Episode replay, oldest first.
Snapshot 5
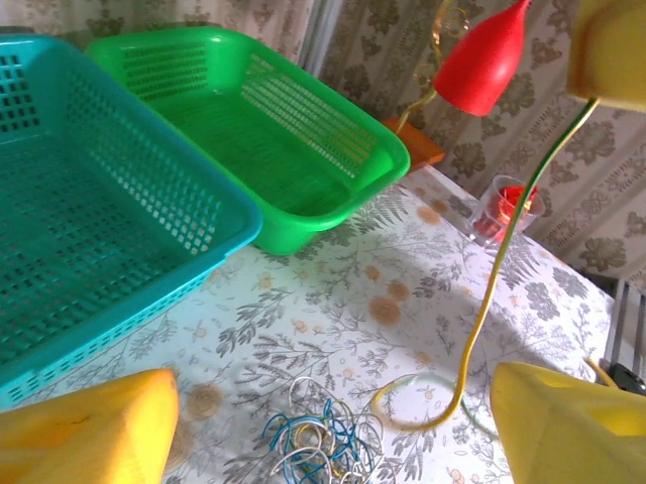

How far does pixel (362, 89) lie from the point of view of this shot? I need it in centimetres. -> 81.3
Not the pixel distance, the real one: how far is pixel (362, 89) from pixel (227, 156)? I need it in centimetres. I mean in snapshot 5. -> 39.6
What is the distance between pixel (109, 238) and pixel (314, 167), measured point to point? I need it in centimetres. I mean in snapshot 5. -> 30.0
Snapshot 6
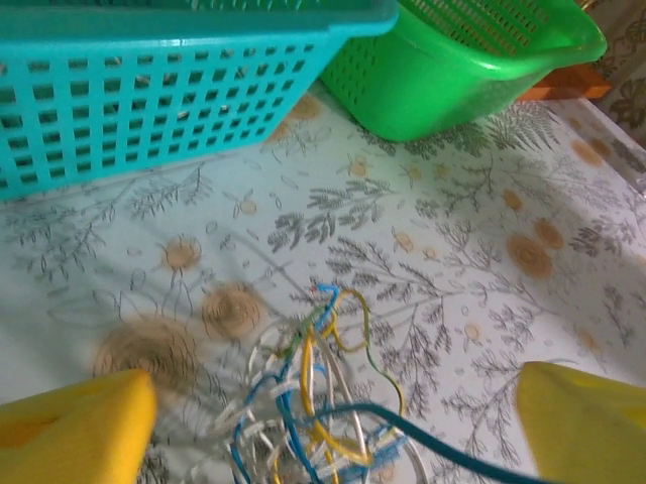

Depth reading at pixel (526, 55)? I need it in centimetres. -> 23.5
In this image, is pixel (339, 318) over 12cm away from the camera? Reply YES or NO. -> YES
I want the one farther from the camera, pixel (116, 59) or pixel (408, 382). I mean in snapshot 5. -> pixel (116, 59)
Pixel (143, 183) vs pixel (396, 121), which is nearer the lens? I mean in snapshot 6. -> pixel (143, 183)
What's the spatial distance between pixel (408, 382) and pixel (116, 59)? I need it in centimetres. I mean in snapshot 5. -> 51.3
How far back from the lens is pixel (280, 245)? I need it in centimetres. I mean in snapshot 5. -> 43.5
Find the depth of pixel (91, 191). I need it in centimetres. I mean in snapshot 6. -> 19.4
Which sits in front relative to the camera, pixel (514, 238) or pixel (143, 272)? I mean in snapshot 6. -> pixel (143, 272)
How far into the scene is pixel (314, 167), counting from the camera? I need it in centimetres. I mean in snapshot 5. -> 59.2
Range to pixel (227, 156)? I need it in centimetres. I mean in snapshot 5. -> 54.5
